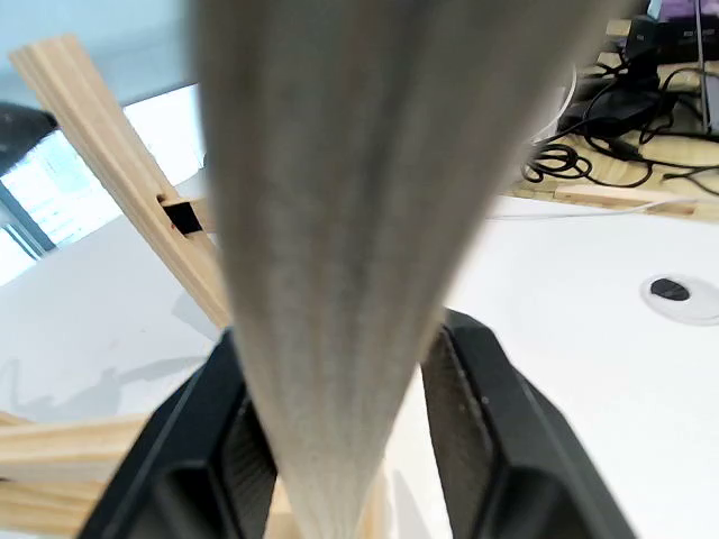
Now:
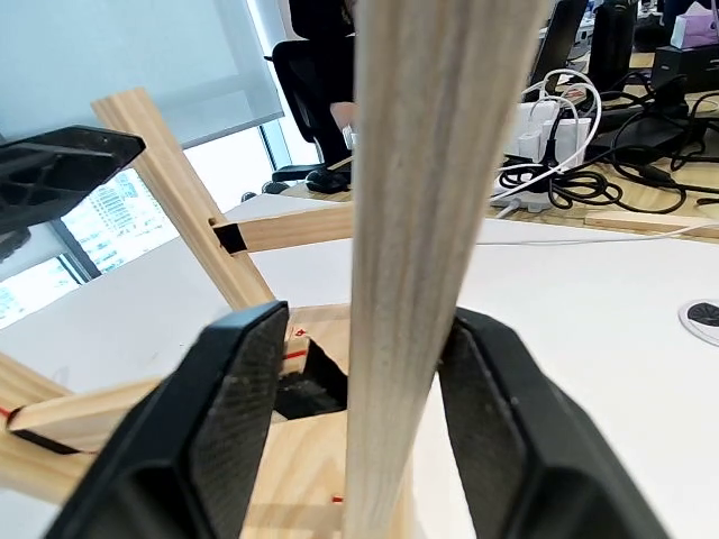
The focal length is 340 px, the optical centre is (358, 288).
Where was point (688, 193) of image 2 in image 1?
[654, 167]
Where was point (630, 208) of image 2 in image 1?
[599, 182]
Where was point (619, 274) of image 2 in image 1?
[585, 250]
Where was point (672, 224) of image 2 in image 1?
[638, 198]
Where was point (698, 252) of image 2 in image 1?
[661, 227]
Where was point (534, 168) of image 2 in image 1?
hidden
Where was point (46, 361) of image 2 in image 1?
out of view
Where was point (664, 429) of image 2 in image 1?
[621, 404]
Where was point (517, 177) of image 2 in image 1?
hidden
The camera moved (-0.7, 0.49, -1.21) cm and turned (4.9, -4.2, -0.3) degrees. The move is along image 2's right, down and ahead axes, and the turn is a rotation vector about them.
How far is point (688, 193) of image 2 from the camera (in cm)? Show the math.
In image 1: (654, 167)
Lens distortion: small
With the camera's turn undone = (654, 167) rotated by (-4.9, 4.2, 0.3) degrees = (692, 193)
Disparity in x = 692 - 688 = 4 px, too small to triangulate
Estimated depth ≈ 43.0 cm
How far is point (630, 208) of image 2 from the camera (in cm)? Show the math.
In image 1: (599, 182)
Lens distortion: small
With the camera's turn undone = (599, 182) rotated by (-4.9, 4.2, 0.3) degrees = (633, 209)
Disparity in x = 633 - 630 = 3 px, too small to triangulate
Estimated depth ≈ 41.7 cm
